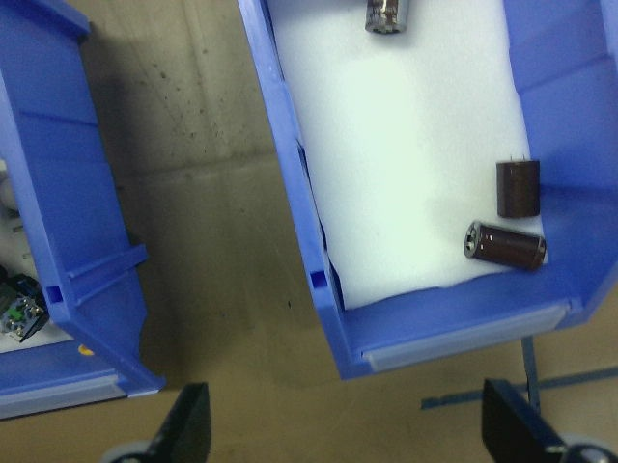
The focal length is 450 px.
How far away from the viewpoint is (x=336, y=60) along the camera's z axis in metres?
0.343

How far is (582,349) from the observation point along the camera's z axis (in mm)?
383

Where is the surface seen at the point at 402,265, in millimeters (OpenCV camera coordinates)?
(72, 28, 362)

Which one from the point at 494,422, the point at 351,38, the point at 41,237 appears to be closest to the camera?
the point at 494,422

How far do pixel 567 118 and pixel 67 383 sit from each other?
400 mm

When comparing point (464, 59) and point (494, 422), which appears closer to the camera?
point (494, 422)

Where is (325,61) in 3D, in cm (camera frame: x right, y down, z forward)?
(1.0, -13.0, 34.2)

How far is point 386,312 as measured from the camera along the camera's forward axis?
0.351 m

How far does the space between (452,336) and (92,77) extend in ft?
1.110

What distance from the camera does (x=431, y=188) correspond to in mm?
356

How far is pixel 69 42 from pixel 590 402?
0.517 meters

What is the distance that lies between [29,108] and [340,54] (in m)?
0.213

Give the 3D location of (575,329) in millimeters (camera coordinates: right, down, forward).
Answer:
(225, 84, 381)

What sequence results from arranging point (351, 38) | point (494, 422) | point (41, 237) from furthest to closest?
1. point (351, 38)
2. point (41, 237)
3. point (494, 422)

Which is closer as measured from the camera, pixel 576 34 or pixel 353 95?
pixel 576 34

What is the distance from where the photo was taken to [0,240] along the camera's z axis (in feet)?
1.112

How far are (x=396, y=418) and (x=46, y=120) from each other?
352 millimetres

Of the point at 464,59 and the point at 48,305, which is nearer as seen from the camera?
the point at 48,305

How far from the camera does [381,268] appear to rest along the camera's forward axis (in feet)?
1.187

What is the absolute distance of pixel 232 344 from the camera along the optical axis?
15.10 inches

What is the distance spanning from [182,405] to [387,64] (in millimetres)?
294

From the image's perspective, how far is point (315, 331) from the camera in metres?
0.381

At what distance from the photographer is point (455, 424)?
391 mm
